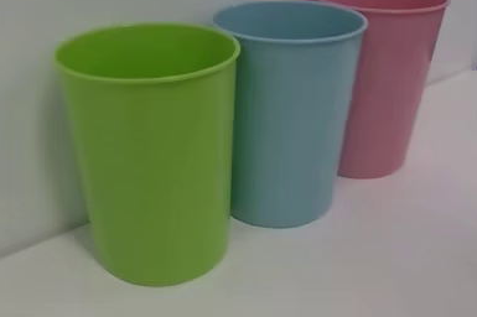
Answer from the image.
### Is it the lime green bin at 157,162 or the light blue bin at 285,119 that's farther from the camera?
The light blue bin

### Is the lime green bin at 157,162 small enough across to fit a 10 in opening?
Yes

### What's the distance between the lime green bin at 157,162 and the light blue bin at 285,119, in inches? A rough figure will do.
6 in

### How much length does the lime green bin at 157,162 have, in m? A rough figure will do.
0.27 m

